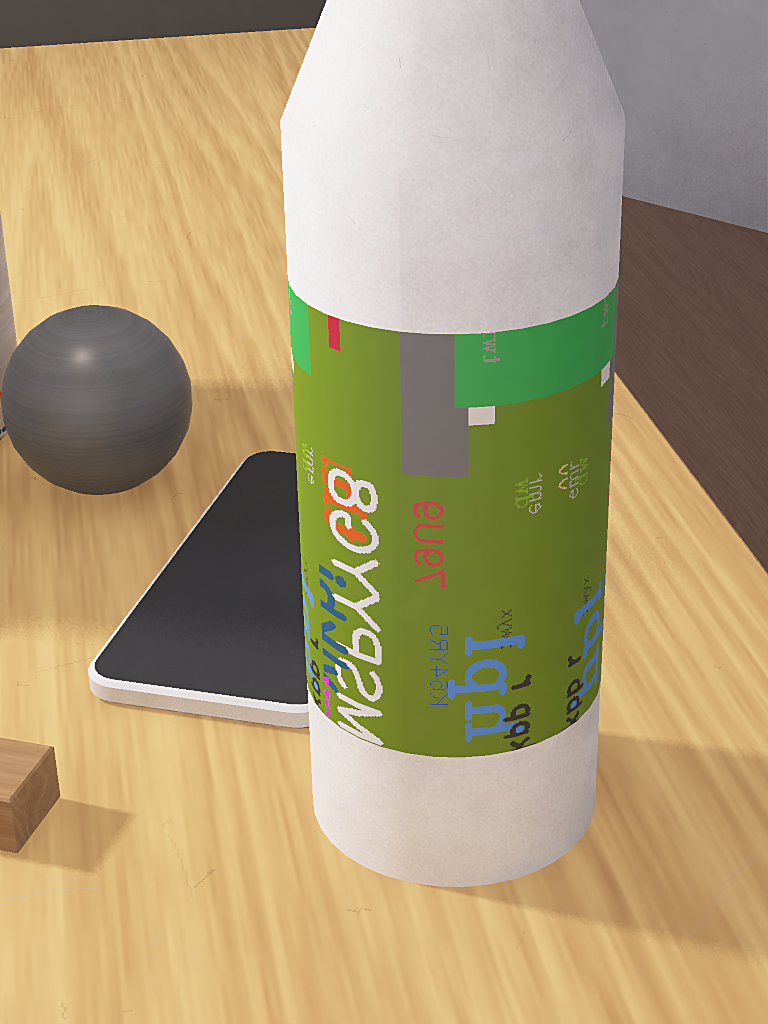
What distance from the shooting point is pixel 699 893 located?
1.472 feet

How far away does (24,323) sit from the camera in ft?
2.584

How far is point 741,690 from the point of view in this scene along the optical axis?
52.7 cm

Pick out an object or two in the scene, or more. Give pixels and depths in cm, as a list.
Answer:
- ball [96, 399]: 60.2 cm

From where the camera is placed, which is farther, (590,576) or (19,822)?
(19,822)

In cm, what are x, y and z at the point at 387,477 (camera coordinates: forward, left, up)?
(40.1, -0.1, 0.8)

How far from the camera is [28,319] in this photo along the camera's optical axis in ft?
2.597

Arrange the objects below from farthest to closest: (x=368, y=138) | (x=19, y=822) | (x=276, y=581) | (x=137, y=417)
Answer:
1. (x=137, y=417)
2. (x=276, y=581)
3. (x=19, y=822)
4. (x=368, y=138)

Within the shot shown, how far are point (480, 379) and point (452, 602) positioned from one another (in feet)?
0.184

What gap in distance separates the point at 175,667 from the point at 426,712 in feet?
0.404

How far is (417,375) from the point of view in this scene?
387 millimetres

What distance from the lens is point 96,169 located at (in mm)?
980

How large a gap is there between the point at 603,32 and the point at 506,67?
2744mm

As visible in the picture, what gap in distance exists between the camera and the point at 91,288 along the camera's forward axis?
823 mm

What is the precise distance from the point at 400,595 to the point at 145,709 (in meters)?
0.137

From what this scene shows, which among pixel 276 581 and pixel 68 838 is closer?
pixel 68 838

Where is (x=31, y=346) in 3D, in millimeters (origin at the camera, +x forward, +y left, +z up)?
(614, 120, 56)

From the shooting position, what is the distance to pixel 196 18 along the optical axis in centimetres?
123.8
